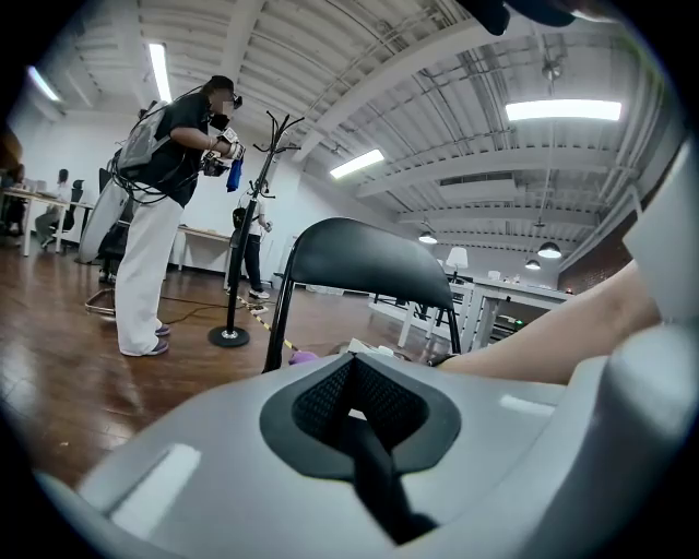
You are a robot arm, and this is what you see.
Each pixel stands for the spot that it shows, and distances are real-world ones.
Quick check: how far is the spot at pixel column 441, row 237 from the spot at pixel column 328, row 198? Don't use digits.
three hundred seventy-two centimetres
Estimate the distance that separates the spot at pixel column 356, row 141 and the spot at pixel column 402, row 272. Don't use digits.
three hundred seventeen centimetres
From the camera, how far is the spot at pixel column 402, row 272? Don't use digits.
forty centimetres
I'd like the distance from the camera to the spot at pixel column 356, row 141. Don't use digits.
two hundred forty-six centimetres
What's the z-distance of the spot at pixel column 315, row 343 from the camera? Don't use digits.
one hundred thirty-four centimetres
